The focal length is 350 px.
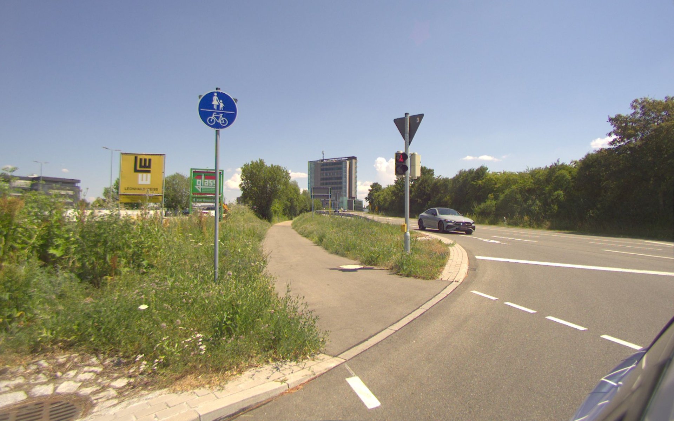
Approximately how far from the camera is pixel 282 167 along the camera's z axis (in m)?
48.3

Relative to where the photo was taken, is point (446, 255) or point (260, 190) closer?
point (446, 255)

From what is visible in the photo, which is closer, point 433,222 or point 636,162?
point 433,222

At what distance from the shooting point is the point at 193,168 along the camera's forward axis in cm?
1898

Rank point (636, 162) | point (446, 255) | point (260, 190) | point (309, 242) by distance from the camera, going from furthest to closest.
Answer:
1. point (260, 190)
2. point (636, 162)
3. point (309, 242)
4. point (446, 255)

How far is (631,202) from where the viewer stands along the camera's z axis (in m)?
28.4

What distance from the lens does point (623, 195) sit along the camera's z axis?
3109 centimetres

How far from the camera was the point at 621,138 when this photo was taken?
94.9ft

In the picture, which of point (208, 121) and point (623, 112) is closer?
point (208, 121)

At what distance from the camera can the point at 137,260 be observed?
5.97 m

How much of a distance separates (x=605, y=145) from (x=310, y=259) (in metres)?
30.8

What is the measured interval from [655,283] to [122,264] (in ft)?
32.0

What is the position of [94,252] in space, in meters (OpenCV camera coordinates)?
(-3.61, 0.67, 5.27)

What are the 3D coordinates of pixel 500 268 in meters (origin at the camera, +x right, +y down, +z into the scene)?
(3.84, 1.36, 7.97)

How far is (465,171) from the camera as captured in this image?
55266 millimetres

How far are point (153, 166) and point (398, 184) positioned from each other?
69.6 m

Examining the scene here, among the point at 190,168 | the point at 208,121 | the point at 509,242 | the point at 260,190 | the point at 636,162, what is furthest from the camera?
the point at 260,190

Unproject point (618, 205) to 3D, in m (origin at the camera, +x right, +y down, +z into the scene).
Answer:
(24.51, -0.10, 29.90)

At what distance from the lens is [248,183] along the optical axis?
162 ft

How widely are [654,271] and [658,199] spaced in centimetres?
2650

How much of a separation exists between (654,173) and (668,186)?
152 cm

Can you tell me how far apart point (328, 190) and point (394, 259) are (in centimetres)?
3091

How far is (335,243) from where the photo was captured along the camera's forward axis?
13.4 m
